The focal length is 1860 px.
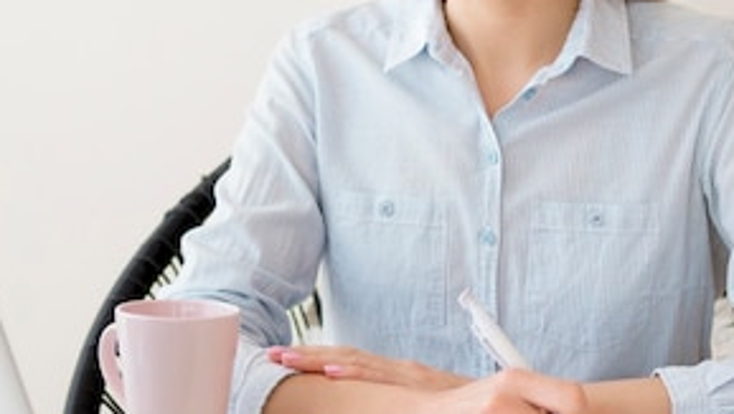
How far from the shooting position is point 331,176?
182 centimetres

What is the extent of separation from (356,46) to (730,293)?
1.46 ft

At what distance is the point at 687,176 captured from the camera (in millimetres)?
1762

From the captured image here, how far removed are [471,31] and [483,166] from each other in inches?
5.6

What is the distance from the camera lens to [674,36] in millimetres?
1819

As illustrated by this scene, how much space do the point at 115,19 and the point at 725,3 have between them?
0.76 meters

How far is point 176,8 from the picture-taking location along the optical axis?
7.54ft

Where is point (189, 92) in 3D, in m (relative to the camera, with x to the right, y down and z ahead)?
(-0.22, -0.14, 2.31)

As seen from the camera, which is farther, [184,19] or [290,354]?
[184,19]

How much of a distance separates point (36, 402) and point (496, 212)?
92cm

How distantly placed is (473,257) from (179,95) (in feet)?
2.16

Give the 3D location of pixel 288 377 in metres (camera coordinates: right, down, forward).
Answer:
(-0.06, 0.13, 1.44)

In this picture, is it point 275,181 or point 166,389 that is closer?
point 166,389

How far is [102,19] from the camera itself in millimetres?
2338

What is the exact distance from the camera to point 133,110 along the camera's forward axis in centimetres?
234

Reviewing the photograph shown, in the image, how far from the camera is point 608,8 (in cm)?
183

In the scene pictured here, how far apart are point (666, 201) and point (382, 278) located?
28 cm

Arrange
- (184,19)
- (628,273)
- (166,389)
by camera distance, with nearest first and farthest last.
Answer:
(166,389)
(628,273)
(184,19)

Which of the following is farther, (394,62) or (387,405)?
(394,62)

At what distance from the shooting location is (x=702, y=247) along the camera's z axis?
5.89ft

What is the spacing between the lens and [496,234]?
1.76 meters

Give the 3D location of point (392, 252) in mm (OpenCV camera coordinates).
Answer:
(25, 44, 1799)

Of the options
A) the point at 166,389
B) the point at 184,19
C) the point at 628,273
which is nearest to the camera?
the point at 166,389
